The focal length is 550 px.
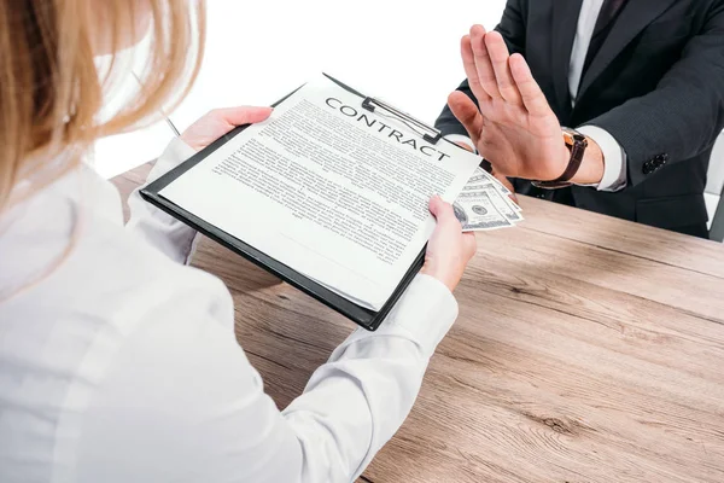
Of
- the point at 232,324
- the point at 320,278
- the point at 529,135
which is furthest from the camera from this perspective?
the point at 529,135

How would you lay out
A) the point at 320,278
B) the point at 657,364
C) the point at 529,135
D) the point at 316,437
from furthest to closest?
1. the point at 529,135
2. the point at 657,364
3. the point at 320,278
4. the point at 316,437

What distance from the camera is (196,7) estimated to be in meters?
0.37

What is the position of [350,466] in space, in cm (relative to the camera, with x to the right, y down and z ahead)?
(-1, 20, 50)

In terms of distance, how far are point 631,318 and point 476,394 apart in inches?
10.2

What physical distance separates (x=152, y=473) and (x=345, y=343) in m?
0.27

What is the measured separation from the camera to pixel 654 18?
3.38ft

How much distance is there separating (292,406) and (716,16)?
106cm

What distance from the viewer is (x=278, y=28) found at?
2979 mm

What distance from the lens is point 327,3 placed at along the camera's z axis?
301 centimetres

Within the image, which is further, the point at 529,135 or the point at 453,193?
the point at 529,135

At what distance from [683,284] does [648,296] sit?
67 mm

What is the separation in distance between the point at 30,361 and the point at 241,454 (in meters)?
0.15

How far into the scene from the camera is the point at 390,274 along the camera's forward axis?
1.93 ft

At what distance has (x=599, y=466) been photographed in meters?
0.57

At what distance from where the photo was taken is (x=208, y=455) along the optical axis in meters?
0.35

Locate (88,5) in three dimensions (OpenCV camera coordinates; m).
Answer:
(-0.15, -0.13, 0.30)

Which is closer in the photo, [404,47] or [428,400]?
[428,400]

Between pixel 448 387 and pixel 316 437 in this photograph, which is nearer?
pixel 316 437

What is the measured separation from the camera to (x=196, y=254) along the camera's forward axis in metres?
0.86

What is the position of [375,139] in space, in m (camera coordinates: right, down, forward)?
(0.02, -0.14, 0.76)

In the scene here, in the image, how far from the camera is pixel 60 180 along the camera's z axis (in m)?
0.34

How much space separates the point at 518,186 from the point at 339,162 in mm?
702
